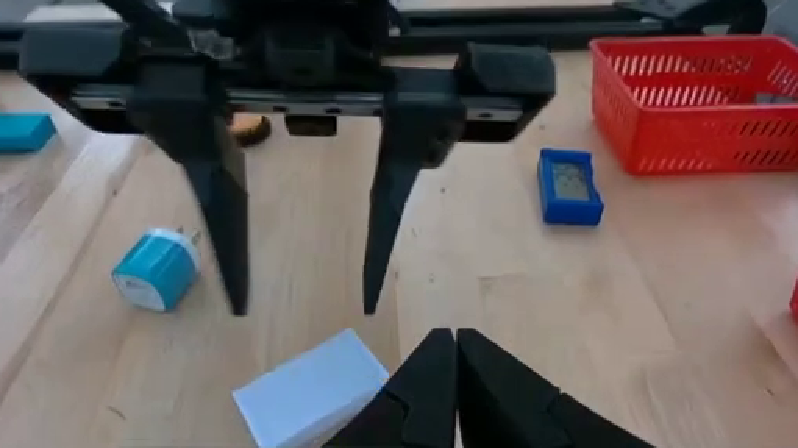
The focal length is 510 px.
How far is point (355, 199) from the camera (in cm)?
34.3
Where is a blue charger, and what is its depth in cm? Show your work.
Location: (569, 195)
Edges: (539, 187), (595, 187)
Size in the image = 595 − 539 = 56 px
True size ≈ 3.6 cm
Depth = focal length × true size ÷ size in the image = 510 × 3.6 ÷ 56 = 32.8 cm
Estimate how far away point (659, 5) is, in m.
0.539
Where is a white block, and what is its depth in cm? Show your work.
Location: (299, 401)
Edges: (250, 429), (376, 359)
Size in the image = √((376 − 250)² + (429 − 359)²) = 144 px
True size ≈ 6.1 cm
Depth = focal length × true size ÷ size in the image = 510 × 6.1 ÷ 144 = 21.6 cm
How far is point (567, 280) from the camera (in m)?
0.288
